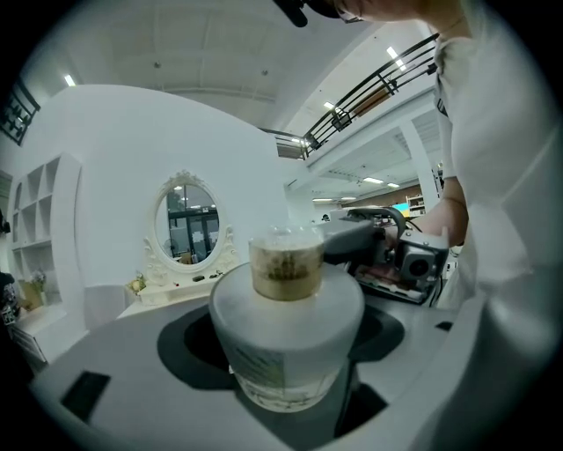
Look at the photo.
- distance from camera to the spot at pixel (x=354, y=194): 467.7 centimetres
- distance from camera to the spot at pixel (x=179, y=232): 78.0 centimetres
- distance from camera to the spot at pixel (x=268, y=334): 5.5 centimetres
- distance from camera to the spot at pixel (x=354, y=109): 210.3 centimetres
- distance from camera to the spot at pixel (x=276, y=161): 116.7 centimetres
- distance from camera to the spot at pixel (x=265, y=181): 108.2 centimetres
